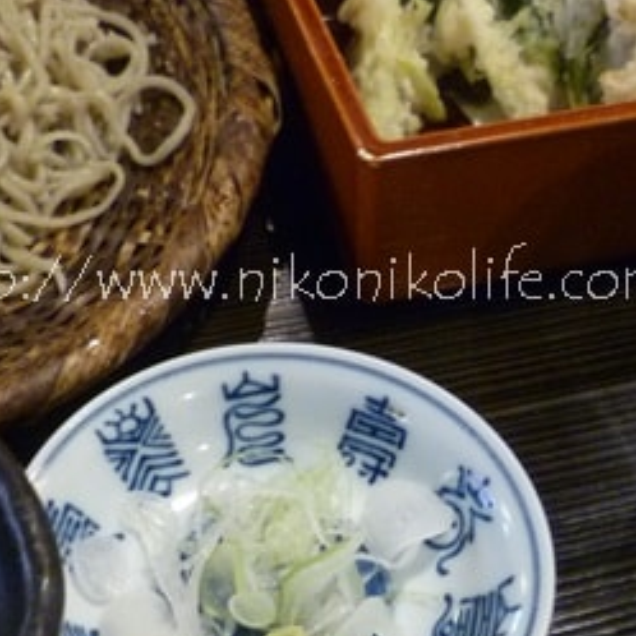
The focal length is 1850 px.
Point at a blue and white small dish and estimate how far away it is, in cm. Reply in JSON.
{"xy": [366, 455], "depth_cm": 39.4}
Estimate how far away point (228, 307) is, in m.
0.43
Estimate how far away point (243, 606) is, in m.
0.36
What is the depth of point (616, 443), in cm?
40.5
